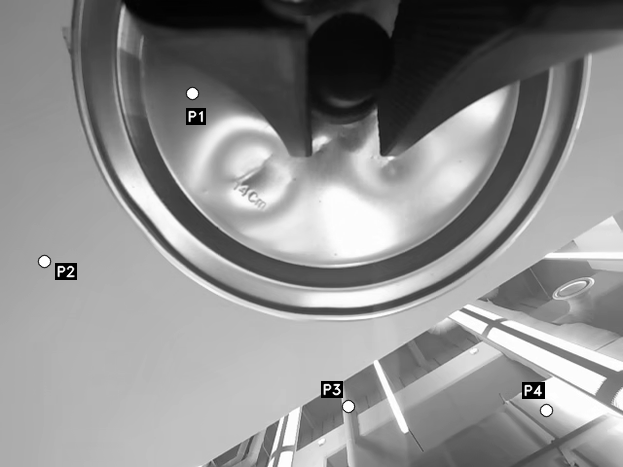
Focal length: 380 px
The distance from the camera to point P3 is 269.0 centimeters.
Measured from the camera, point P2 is 31.0 centimeters away.
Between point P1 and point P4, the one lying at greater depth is point P4.
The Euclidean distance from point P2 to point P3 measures 271.8 centimeters.
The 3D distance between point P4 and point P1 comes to 238.6 centimeters.
